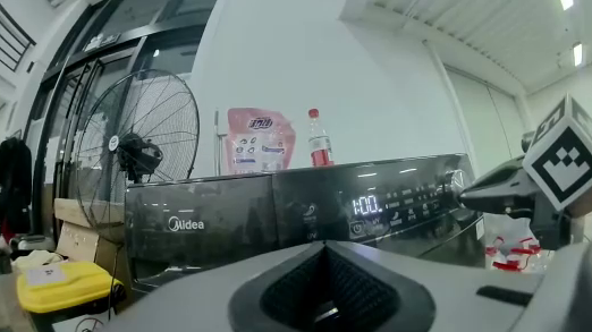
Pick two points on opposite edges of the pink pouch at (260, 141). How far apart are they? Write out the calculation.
Physical span ≈ 21.2 cm
Edges: (226, 141), (295, 141)
Span in the image = 295 - 226 = 69 px
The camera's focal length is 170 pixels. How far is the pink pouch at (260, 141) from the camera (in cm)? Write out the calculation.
Depth = focal length · physical span / span in the image = 170 · 21.2 / 69 = 52.2 cm
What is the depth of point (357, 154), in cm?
106.5
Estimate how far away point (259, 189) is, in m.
0.173
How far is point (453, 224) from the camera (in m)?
0.222
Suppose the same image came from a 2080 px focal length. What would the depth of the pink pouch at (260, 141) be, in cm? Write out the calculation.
Depth = focal length · physical span / span in the image = 2080 · 21.2 / 69 = 639.1 cm
